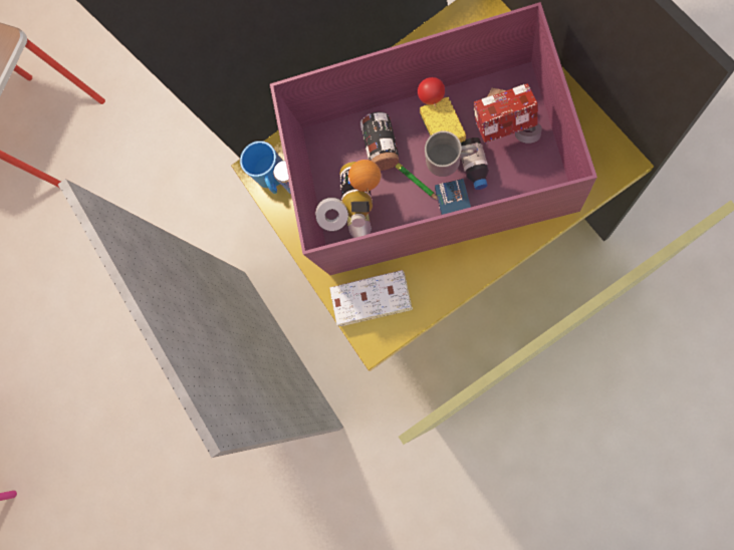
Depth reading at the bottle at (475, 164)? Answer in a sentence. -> The range from the camera to the bottle at (475, 164) is 1.4 m.
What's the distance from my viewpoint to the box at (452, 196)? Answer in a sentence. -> The picture puts the box at (452, 196) at a depth of 1.4 m.
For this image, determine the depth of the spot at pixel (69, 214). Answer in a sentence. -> The depth of the spot at pixel (69, 214) is 2.4 m.
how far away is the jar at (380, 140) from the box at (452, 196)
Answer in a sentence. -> Taking depth into account, the box at (452, 196) and the jar at (380, 140) are 0.2 m apart.
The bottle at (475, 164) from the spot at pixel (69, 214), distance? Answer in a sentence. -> Measured point to point, the bottle at (475, 164) and the spot at pixel (69, 214) are 1.8 m apart.
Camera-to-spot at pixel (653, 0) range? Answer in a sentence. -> The spot at pixel (653, 0) sits 1.0 m from the camera.
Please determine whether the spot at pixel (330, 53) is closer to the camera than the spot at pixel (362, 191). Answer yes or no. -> no
